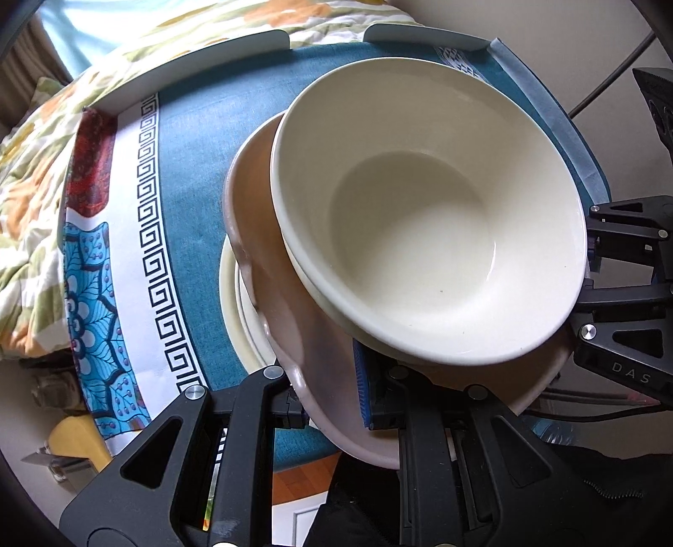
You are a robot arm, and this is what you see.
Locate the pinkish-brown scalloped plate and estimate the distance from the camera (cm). (x=290, y=337), 7.7 cm
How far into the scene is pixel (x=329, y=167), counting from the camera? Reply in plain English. In this image, the depth of pixel (x=329, y=167) is roughly 10.2 cm.
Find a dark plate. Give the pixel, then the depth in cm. This image doesn't seem to have a dark plate in it.
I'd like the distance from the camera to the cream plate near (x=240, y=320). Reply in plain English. In camera coordinates, the cream plate near (x=240, y=320) has a depth of 13.2 cm.
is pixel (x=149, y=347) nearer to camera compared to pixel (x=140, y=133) Yes.
